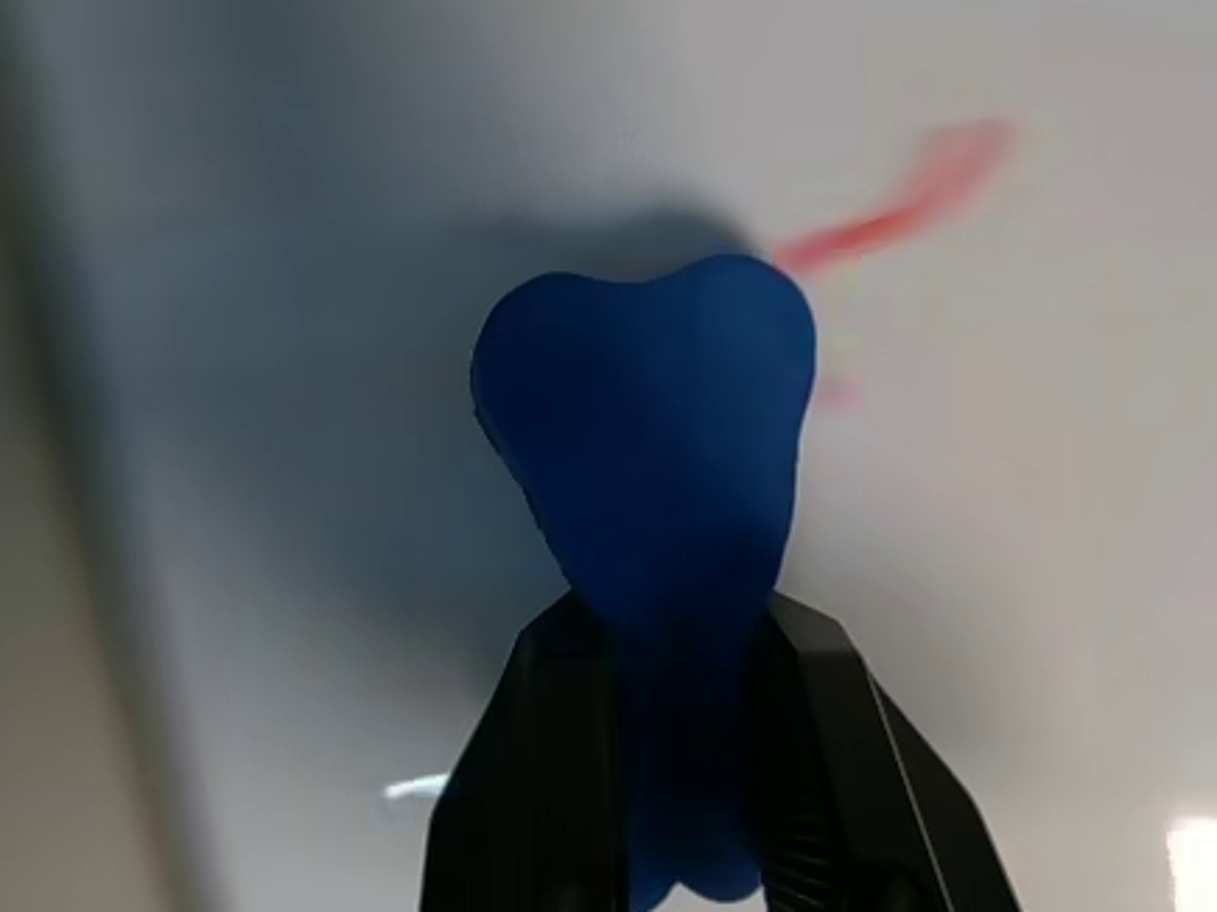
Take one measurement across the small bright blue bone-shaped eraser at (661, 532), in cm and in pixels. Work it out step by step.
Real size ≈ 7.4 cm
Edge pixels: (634, 282), (702, 894)
Size in the image = √((702 − 634)² + (894 − 282)²) = 616 px
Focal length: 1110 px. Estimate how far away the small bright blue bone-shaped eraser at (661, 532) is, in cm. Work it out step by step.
Distance from the camera = focal length × real size / size in the image = 1110 × 7.4 / 616 = 13.3 cm
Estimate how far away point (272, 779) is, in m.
0.171
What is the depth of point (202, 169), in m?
0.141
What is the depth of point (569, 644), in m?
0.117
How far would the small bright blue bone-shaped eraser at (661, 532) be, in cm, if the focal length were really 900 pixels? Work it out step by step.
Distance from the camera = focal length × real size / size in the image = 900 × 7.4 / 616 = 10.8 cm
